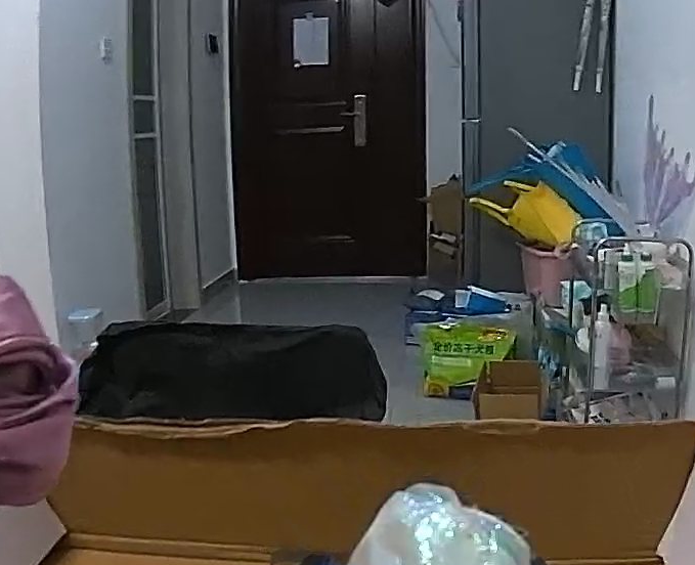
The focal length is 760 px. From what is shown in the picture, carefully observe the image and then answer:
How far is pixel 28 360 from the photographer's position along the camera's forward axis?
19.9 cm

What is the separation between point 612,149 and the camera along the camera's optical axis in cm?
266.6

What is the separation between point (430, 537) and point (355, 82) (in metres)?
4.567

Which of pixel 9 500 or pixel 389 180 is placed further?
pixel 389 180

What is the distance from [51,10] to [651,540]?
2.729 m

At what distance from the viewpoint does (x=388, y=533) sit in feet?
0.390

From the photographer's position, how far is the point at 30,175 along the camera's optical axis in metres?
2.493

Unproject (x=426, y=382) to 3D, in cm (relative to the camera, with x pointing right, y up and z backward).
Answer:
(25.6, -32.5, -246.5)

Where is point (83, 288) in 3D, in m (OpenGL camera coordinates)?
(-1.024, 0.000, -2.843)

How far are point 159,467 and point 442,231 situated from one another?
3.890 m

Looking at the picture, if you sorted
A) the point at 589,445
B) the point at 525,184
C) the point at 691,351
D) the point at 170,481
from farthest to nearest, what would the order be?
the point at 525,184, the point at 691,351, the point at 170,481, the point at 589,445

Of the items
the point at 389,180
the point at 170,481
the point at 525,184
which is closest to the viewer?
the point at 170,481

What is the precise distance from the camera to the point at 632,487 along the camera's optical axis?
298 millimetres

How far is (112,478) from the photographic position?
0.332 meters

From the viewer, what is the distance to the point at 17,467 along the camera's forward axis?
193 millimetres

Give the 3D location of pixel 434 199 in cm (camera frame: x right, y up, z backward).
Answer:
(48.8, 47.9, -432.3)

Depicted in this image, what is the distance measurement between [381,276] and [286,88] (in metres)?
1.310

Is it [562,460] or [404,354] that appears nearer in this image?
[562,460]

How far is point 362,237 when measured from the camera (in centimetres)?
470.4

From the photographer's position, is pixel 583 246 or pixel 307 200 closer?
pixel 583 246

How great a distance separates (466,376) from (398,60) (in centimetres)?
263.9

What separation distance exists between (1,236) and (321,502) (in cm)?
255.8

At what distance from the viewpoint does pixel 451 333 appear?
2499 mm
